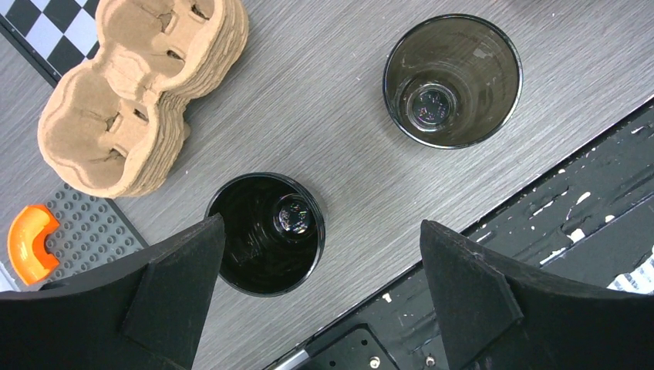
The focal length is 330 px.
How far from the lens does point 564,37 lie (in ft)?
0.943

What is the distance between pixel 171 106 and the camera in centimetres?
28.9

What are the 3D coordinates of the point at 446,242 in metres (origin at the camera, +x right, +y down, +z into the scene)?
(0.043, 0.020, 0.118)

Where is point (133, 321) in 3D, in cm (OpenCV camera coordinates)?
(-4.7, 3.3, 8.0)

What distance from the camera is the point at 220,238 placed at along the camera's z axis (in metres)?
0.148

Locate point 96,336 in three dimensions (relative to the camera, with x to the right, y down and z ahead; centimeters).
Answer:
(-4.7, 3.1, 6.8)

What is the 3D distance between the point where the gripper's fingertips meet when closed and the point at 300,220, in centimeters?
17.6

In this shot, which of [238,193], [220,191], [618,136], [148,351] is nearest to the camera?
[148,351]

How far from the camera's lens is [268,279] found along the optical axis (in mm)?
254

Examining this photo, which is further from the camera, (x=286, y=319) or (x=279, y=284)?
(x=286, y=319)

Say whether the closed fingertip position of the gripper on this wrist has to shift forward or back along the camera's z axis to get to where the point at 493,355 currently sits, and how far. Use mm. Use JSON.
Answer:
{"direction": "back", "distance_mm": 64}

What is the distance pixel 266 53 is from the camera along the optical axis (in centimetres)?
33.4

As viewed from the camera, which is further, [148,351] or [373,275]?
[373,275]

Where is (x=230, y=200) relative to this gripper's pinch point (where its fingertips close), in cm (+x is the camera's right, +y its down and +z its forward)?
(-7.2, -0.8, 10.6)

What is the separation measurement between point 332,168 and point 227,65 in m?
0.134

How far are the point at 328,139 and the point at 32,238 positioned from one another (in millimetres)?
344

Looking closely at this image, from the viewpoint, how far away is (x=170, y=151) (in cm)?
29.8

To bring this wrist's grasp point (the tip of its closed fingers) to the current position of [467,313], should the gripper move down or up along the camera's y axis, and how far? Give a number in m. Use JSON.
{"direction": "down", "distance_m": 0.021}

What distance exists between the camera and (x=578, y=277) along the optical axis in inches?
11.48

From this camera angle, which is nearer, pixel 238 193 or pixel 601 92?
pixel 238 193

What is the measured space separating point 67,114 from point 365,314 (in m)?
0.330

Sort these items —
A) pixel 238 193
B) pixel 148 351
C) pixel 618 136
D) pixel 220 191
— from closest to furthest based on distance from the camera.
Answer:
pixel 148 351
pixel 220 191
pixel 238 193
pixel 618 136

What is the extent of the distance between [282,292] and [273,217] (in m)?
0.104

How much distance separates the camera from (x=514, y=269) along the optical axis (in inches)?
3.51

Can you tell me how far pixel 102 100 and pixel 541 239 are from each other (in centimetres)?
42.0

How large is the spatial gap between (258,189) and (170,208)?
0.477ft

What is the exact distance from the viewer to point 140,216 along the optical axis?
14.53 inches
